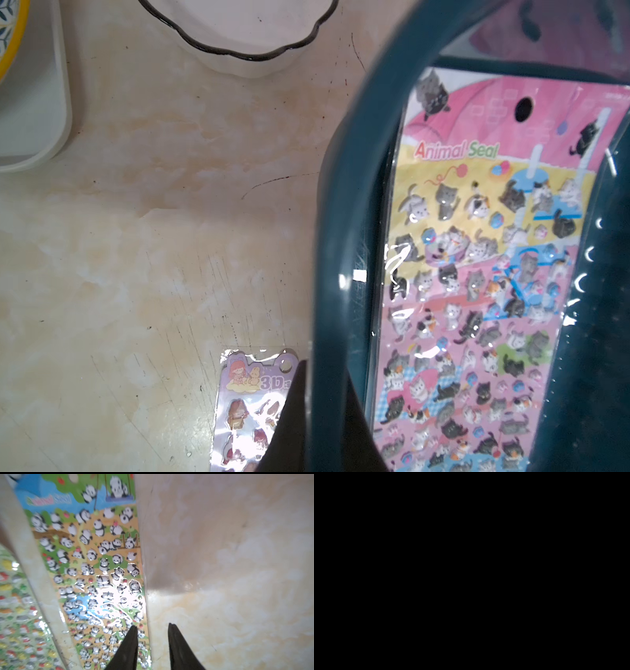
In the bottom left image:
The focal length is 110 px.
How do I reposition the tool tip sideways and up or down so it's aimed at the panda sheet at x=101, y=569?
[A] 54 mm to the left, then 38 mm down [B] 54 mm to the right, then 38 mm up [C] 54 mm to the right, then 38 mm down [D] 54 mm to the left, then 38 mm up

D

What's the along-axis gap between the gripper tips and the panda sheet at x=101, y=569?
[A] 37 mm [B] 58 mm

A

